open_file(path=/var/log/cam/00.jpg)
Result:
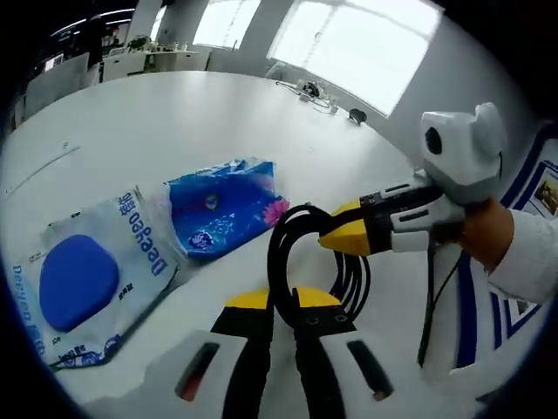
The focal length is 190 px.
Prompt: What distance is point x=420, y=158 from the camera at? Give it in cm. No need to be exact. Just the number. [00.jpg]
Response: 144

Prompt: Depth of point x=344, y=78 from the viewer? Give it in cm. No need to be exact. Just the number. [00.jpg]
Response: 158

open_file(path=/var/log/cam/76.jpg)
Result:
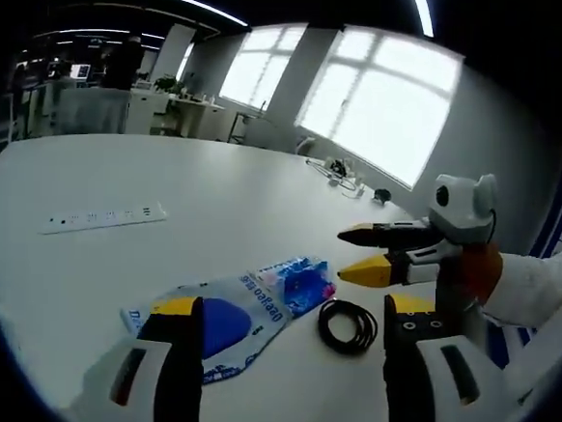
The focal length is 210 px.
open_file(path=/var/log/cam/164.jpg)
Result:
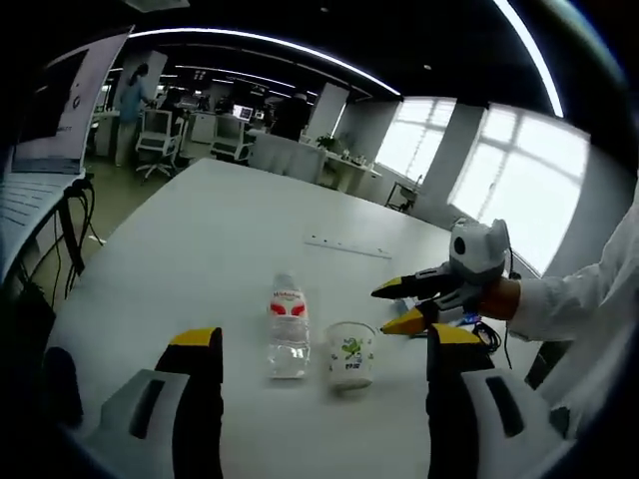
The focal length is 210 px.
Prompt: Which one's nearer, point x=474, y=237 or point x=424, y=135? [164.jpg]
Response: point x=474, y=237

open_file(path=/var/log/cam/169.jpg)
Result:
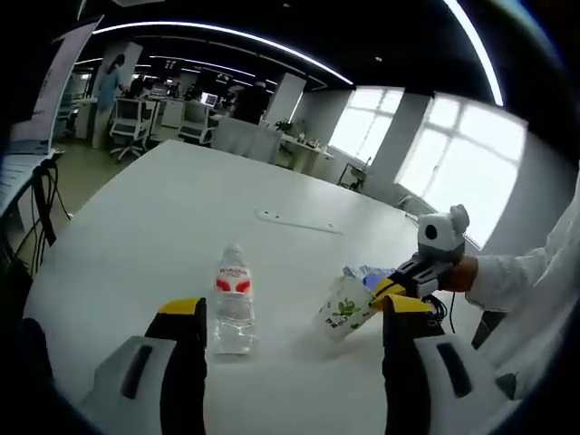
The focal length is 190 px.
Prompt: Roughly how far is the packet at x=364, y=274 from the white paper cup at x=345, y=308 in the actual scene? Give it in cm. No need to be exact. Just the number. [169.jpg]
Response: 24

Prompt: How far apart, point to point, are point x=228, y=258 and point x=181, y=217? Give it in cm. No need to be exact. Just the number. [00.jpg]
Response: 6

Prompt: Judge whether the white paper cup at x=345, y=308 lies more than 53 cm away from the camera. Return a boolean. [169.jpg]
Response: false

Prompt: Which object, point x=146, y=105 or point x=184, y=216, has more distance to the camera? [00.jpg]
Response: point x=146, y=105

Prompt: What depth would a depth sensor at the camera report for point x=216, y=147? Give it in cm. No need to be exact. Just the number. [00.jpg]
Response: 27

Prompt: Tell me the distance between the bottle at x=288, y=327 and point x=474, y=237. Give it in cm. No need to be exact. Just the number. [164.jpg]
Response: 25

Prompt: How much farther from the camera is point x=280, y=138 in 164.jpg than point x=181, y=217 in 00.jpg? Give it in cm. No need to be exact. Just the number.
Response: 99

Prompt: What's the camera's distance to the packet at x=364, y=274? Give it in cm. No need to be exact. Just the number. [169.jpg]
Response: 44

